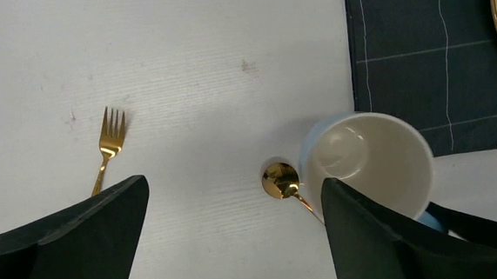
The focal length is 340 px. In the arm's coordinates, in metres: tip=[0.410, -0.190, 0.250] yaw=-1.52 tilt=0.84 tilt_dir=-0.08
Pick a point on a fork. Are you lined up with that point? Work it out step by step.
Fork: pixel (111, 135)
Going straight down, the gripper lands at: (212, 148)
Error right in the picture ≈ -0.105 m
Error up in the picture ≈ 0.014 m
Picture right, in the arm's axes = (cos(yaw), sin(yaw)) = (cos(-1.52), sin(-1.52)) = (0.051, -0.999)
Picture up, in the arm's axes = (-sin(yaw), cos(yaw)) = (0.999, 0.051)
Move = error right × picture right + error up × picture up = -0.105 × (0.051, -0.999) + 0.014 × (0.999, 0.051) = (0.009, 0.106) m
New position = tip + move = (0.410, -0.190) + (0.009, 0.106) = (0.419, -0.084) m
Length of the move = √(0.009² + 0.106²) = 0.106 m
Lined up (within 0.02 m)? 0.106 ≥ 0.02, so no
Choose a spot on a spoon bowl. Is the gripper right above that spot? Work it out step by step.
Spoon bowl: pixel (278, 180)
Going straight down, the gripper lands at: (212, 148)
Error right in the picture ≈ 0.070 m
Error up in the picture ≈ -0.034 m
Picture right, in the arm's axes = (cos(yaw), sin(yaw)) = (cos(-1.52), sin(-1.52)) = (0.051, -0.999)
Picture up, in the arm's axes = (-sin(yaw), cos(yaw)) = (0.999, 0.051)
Move = error right × picture right + error up × picture up = 0.070 × (0.051, -0.999) + (-0.034) × (0.999, 0.051) = (-0.030, -0.072) m
New position = tip + move = (0.410, -0.190) + (-0.030, -0.072) = (0.380, -0.262) m
Length of the move = √((-0.030)² + (-0.072)²) = 0.078 m
Lined up (within 0.02 m)? 0.078 ≥ 0.02, so no
